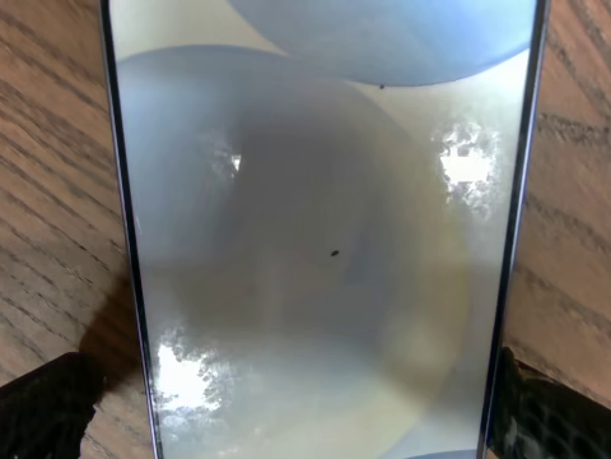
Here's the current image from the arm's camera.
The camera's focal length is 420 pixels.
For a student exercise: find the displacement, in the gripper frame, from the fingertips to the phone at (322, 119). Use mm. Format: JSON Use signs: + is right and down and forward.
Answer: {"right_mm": 6, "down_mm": -57, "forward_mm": 9}
